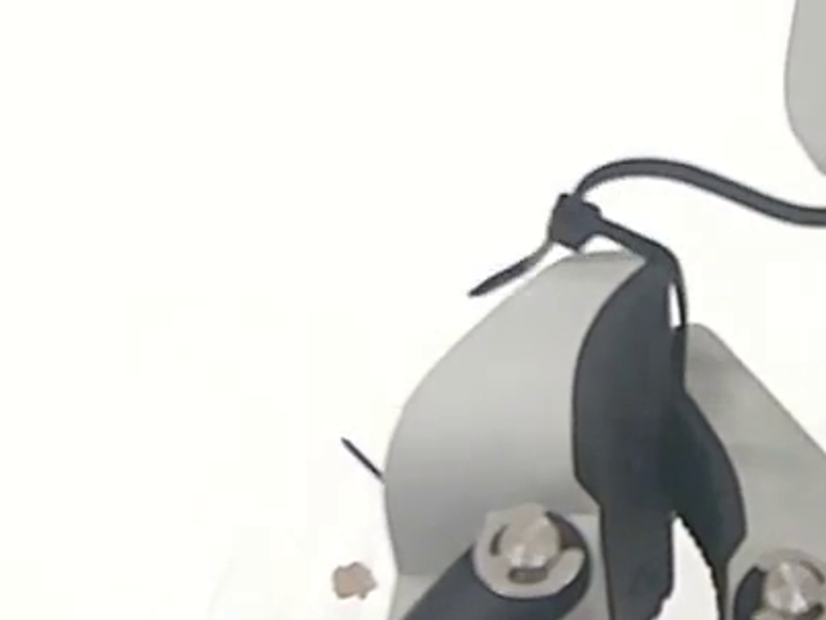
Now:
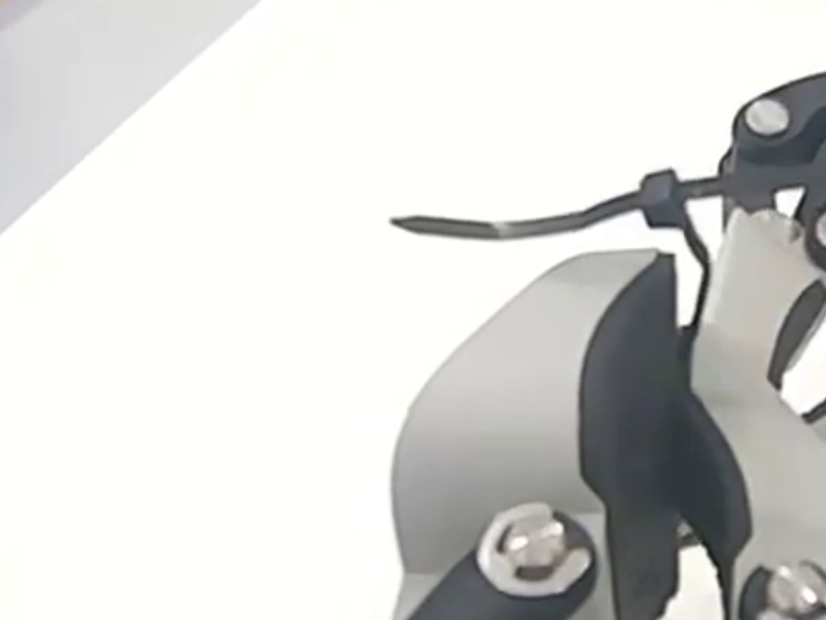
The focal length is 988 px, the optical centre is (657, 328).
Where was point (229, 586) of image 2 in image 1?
[109, 440]
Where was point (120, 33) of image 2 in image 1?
out of view
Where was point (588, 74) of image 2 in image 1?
out of view
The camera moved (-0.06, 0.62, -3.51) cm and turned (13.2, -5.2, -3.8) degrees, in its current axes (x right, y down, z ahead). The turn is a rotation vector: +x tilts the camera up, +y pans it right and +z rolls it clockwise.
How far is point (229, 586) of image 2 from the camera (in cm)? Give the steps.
In image 1: (109, 440)
Lens distortion: too large to triangulate
Estimated depth ≈ 36.9 cm
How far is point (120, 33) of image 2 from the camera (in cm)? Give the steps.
In image 1: out of view, so can't triangulate
Estimated depth ≈ 210.8 cm
